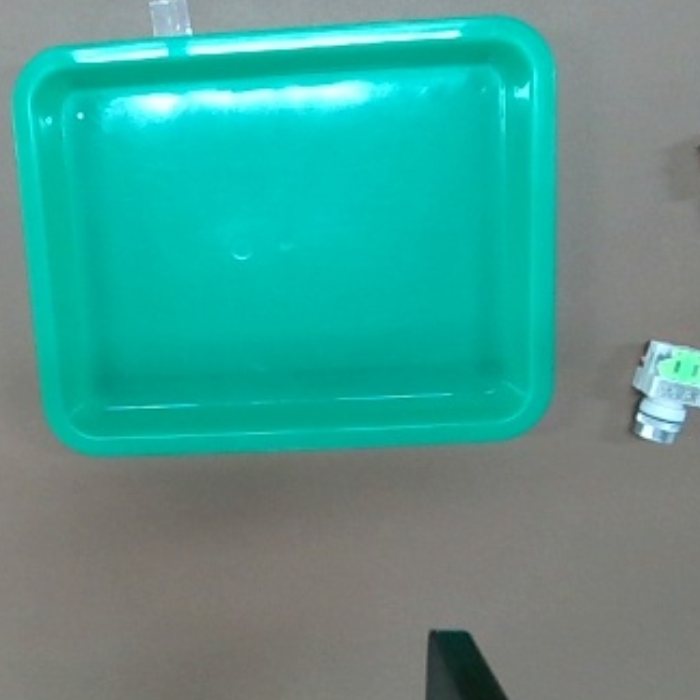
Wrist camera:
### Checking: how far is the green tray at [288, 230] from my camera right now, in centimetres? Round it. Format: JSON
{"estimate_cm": 56}

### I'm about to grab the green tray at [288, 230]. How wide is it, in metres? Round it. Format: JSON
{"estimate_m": 0.33}

